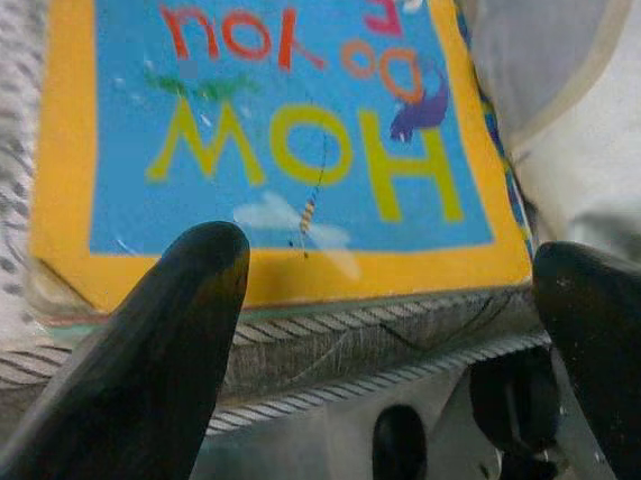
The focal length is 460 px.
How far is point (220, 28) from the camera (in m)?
0.17
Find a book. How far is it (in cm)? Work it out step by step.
Location: (287, 95)
Edges: (39, 135), (491, 135)
Apparent span = 491 - 39 = 452 px
Real span: about 16.6 cm
Distance = focal length * real span / apparent span = 460 * 16.6 / 452 = 16.9 cm
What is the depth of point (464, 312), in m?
0.18
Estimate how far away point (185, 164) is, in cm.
14.6
